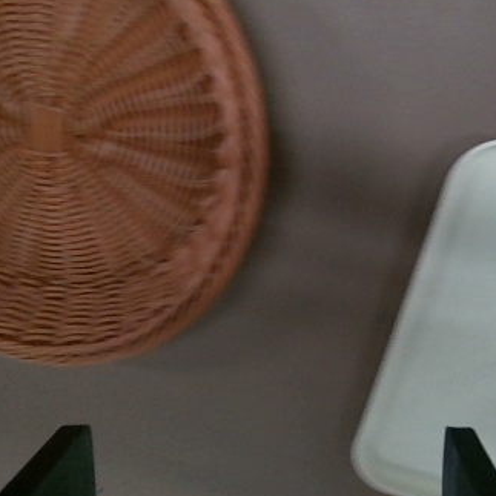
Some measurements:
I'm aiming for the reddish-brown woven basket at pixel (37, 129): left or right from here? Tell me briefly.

Going by the photo, left.

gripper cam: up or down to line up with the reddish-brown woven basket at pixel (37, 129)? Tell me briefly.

Direction: up.

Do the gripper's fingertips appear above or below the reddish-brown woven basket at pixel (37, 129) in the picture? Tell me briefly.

In the picture, the gripper's fingertips are below the reddish-brown woven basket at pixel (37, 129).

